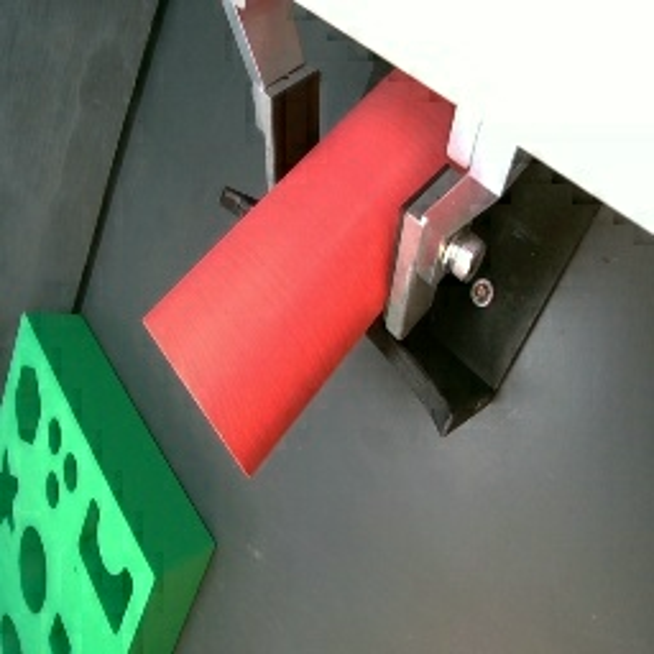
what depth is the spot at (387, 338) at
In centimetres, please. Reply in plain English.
The estimated depth of the spot at (387, 338) from the camera is 14.6 cm.
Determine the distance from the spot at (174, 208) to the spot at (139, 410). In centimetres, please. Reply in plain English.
Straight-line distance, the spot at (174, 208) to the spot at (139, 410): 12.9 cm.
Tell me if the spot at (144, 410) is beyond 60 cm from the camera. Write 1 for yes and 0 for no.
0
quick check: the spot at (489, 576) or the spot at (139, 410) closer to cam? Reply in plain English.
Comparing the spot at (489, 576) with the spot at (139, 410), the nearer to the camera is the spot at (489, 576).
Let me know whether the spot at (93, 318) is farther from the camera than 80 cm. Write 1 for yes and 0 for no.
0
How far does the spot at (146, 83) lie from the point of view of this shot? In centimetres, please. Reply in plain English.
Relative to the camera, the spot at (146, 83) sits at a depth of 33.4 cm.
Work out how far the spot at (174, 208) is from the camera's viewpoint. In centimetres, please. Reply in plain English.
From the viewpoint of this photo, the spot at (174, 208) is 31.1 cm away.
